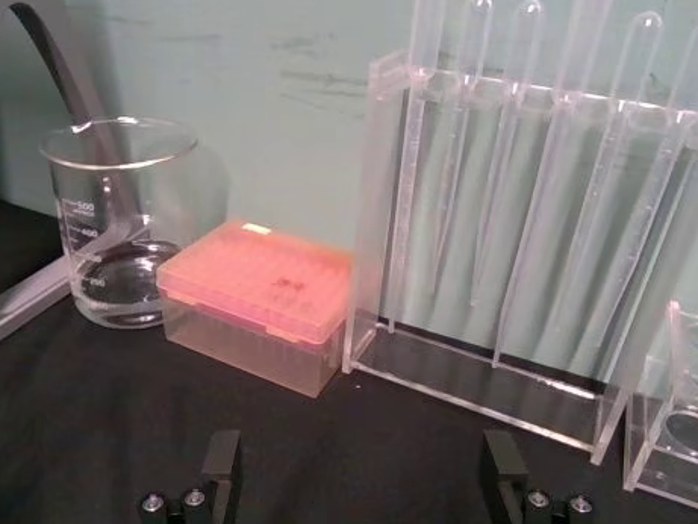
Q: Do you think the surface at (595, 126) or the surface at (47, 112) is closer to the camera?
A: the surface at (595, 126)
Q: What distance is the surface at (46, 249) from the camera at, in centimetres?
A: 47.2cm
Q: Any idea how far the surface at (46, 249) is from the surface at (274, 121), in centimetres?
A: 22.6cm
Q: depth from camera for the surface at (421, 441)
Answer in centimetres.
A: 33.0cm
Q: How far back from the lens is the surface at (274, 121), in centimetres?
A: 39.1cm
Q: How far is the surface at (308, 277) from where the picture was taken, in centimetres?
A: 36.9cm
